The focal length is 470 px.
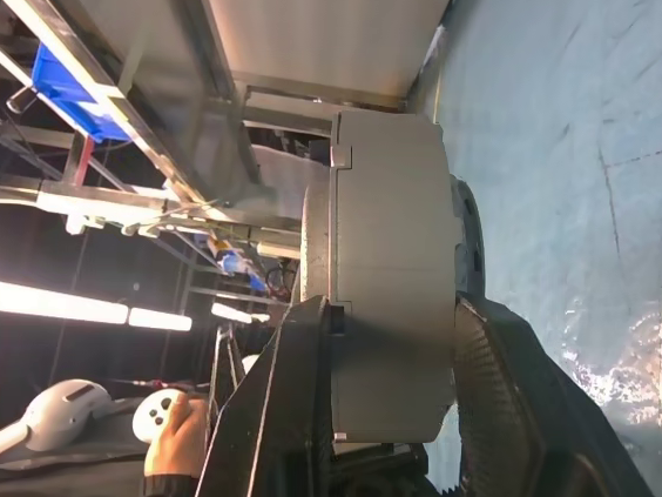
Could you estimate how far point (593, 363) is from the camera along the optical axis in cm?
21.2

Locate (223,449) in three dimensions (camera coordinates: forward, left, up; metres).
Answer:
(0.062, 0.015, -0.027)

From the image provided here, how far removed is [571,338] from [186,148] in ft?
2.453

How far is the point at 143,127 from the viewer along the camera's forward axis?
0.665 m

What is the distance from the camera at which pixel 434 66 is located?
0.858 metres

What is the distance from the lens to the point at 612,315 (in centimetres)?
20.6

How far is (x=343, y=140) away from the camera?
109 millimetres

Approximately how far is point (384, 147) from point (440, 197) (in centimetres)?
1.8

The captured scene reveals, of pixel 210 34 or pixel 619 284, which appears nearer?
pixel 619 284

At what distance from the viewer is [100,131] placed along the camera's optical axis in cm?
72.6

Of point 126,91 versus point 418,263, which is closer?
point 418,263

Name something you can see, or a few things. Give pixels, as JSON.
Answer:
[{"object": "controller", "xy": [148, 418]}]

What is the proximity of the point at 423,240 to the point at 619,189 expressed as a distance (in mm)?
170

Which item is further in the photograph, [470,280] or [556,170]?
[556,170]

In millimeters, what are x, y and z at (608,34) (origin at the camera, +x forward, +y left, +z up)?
(248, -150, 115)

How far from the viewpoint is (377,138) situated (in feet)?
0.358

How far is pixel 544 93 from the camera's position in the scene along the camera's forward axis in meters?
0.316

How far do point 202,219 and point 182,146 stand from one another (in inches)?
7.30
